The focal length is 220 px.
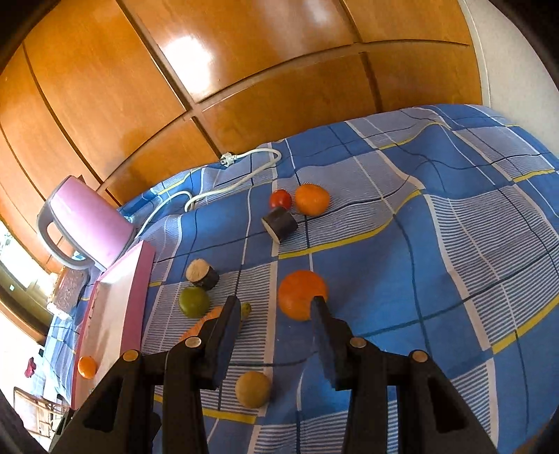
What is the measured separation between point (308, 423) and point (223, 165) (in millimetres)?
488

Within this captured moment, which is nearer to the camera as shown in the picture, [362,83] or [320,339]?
[320,339]

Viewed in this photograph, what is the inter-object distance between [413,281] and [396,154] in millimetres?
209

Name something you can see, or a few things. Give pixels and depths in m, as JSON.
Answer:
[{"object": "wooden wardrobe", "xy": [175, 87], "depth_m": 0.339}]

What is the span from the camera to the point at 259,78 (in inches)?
13.45

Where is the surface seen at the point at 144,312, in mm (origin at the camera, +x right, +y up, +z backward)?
(-181, -95, -248)

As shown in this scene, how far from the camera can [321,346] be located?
8.6 cm

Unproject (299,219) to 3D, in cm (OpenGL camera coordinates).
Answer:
(2.9, 2.8, -25.2)

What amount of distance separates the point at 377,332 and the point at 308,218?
154 mm

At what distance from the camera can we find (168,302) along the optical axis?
0.24 meters

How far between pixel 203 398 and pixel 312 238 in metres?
0.19

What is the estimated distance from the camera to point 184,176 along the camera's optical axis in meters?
0.48

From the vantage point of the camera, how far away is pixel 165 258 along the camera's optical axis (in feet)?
1.04

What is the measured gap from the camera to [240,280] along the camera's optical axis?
224mm

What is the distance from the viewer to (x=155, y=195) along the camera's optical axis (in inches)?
19.82

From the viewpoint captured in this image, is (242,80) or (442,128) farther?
(242,80)

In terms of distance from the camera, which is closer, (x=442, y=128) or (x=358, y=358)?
(x=358, y=358)

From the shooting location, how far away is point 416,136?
0.845 ft
